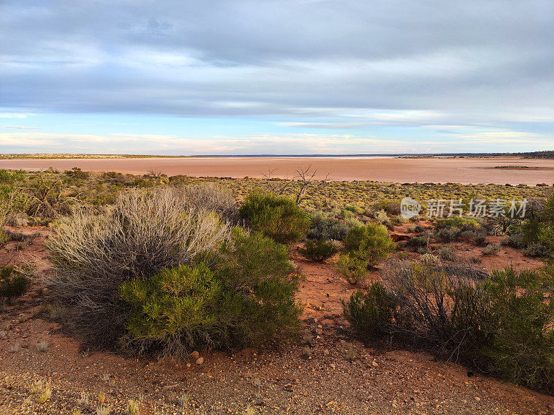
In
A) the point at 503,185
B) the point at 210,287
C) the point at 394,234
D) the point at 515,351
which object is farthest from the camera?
the point at 503,185

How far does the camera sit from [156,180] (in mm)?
37906

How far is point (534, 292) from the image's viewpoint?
3844mm

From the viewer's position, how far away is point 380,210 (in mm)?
20344

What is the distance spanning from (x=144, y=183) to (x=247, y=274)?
26222 mm

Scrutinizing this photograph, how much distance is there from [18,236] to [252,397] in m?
10.7

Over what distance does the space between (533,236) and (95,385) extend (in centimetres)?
1082

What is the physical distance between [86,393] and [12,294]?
397 centimetres

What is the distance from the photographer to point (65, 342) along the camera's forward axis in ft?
16.7

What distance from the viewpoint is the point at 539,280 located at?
3.87 meters

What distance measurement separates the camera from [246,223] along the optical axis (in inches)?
422

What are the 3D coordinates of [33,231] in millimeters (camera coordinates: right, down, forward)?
(-8862, 870, 12695)

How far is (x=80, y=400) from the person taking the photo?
373cm

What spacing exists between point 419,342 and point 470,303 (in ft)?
2.93

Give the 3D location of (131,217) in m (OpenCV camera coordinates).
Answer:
(-2.35, 0.16, 5.65)

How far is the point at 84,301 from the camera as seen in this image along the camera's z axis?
5.09m

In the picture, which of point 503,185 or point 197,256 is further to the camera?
point 503,185

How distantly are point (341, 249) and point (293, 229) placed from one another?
5.89 feet

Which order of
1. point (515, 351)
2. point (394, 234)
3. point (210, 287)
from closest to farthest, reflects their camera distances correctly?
point (515, 351) < point (210, 287) < point (394, 234)

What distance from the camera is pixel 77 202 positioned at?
1619cm

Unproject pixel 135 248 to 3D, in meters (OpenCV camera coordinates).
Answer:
(-2.17, 0.63, 5.33)

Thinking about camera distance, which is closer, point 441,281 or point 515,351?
point 515,351
